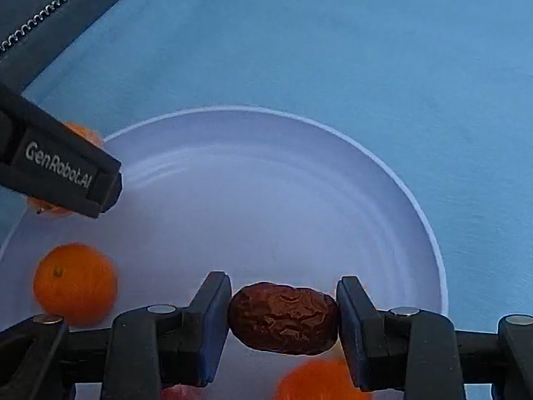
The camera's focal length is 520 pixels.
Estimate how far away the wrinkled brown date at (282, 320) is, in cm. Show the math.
Actual span ~ 1.8 cm
Opposite edges: (278, 353), (288, 285)
Apparent span = sqrt((288 - 278)**2 + (353 - 285)**2) = 69 px
Depth = focal length * actual span / apparent span = 520 * 1.8 / 69 = 13.6 cm
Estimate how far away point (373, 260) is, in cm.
22.4
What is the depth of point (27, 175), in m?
0.115
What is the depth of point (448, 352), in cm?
8.1
